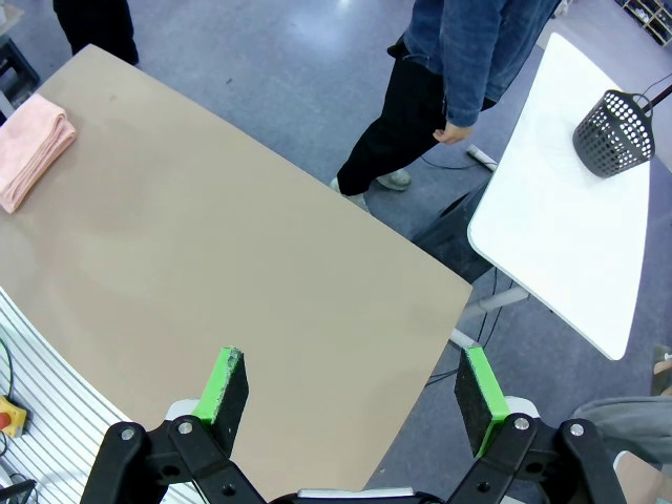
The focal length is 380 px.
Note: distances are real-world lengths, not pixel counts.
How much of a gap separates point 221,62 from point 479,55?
170.1 centimetres

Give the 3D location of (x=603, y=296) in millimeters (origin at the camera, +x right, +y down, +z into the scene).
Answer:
(736, 102, 869)

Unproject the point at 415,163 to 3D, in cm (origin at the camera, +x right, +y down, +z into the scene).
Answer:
(41.5, -51.3, 195.1)

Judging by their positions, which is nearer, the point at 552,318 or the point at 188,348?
the point at 188,348

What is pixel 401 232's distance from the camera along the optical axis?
1.827 m

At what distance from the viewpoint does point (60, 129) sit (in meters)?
0.700

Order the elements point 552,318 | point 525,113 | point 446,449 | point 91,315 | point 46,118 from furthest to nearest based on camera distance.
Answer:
point 552,318 > point 446,449 > point 525,113 > point 46,118 > point 91,315

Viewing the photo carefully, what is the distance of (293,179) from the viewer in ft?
2.534

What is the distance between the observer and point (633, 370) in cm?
182.2

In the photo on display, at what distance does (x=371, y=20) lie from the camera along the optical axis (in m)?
2.233

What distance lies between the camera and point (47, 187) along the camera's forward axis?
660 mm

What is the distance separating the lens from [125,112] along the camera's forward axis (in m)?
0.746

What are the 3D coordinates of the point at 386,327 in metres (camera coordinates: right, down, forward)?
(0.096, 0.129, 0.720)

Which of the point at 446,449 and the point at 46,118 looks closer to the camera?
the point at 46,118

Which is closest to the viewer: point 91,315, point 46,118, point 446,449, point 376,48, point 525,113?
point 91,315

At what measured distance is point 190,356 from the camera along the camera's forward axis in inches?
24.97

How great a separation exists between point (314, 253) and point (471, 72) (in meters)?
0.519

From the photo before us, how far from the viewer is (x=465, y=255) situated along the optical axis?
146.7cm

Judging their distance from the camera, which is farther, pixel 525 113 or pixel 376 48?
pixel 376 48

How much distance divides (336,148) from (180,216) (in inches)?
50.44

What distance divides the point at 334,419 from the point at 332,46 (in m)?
2.142

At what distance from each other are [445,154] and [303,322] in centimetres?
163.5

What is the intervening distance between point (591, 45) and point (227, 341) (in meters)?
3.265
